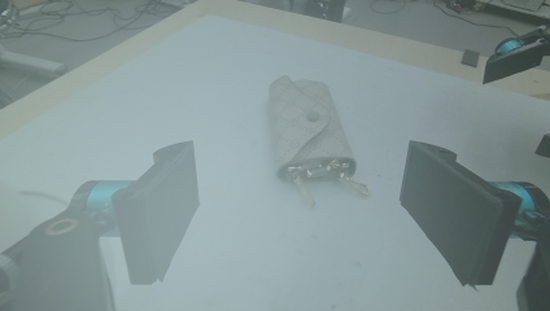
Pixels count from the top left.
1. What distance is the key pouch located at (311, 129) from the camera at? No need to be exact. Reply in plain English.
The key pouch located at (311, 129) sits 23 centimeters from the camera.
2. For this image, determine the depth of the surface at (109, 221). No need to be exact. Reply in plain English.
From the lens, the surface at (109, 221) is about 8 centimeters away.
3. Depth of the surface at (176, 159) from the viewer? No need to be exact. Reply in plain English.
The surface at (176, 159) is at a depth of 9 centimeters.
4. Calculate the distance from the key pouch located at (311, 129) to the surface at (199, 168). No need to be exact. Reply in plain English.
The 3D distance between the key pouch located at (311, 129) and the surface at (199, 168) comes to 10 centimeters.
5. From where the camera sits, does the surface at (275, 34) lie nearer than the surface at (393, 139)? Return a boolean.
False
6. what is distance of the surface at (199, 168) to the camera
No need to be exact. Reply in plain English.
The camera sees the surface at (199, 168) at a depth of 23 centimeters.
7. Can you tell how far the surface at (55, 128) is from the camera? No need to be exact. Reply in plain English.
From the look of it, the surface at (55, 128) is 26 centimeters from the camera.
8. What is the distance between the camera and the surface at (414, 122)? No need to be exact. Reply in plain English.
The camera depth at the surface at (414, 122) is 29 centimeters.
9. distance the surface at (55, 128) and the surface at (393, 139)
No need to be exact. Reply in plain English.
A straight line from the surface at (55, 128) to the surface at (393, 139) would be 32 centimeters long.
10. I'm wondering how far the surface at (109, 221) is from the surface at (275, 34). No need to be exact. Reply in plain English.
The distance separating the surface at (275, 34) and the surface at (109, 221) is roughly 39 centimeters.
